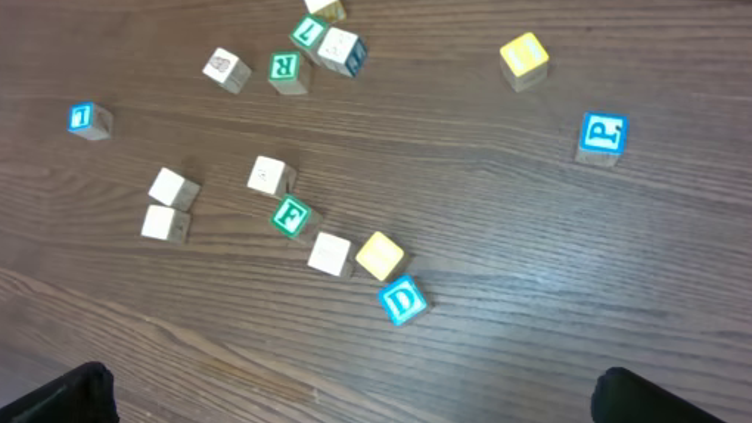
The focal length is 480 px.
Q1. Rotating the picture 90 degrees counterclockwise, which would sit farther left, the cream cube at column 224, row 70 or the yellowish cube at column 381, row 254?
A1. the cream cube

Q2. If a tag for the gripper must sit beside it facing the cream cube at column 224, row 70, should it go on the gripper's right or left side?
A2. left

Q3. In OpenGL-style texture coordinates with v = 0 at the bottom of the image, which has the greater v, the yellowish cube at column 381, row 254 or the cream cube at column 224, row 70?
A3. the cream cube

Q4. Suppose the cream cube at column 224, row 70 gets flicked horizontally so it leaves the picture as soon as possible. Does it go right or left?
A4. left

